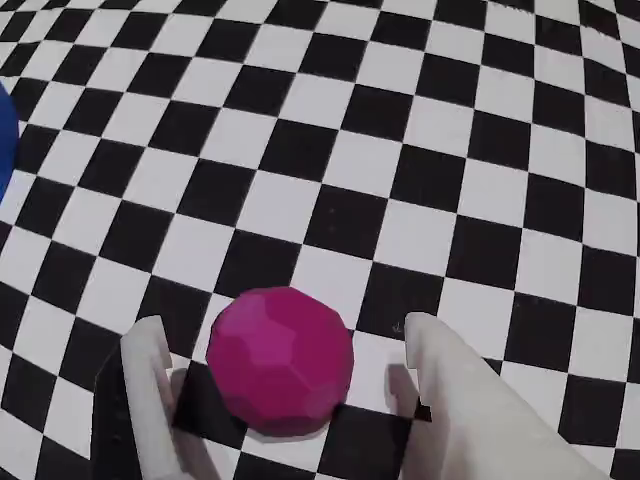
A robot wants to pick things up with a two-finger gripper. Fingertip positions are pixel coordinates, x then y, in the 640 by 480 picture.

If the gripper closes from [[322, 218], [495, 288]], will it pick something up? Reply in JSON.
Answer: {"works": false, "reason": "misses"}

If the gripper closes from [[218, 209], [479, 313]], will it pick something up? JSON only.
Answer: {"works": false, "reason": "misses"}

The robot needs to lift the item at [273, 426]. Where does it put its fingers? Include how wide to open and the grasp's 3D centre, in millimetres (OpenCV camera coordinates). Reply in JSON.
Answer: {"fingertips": [[196, 423], [383, 313]], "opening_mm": 56, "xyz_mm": [-17, 33, 131]}

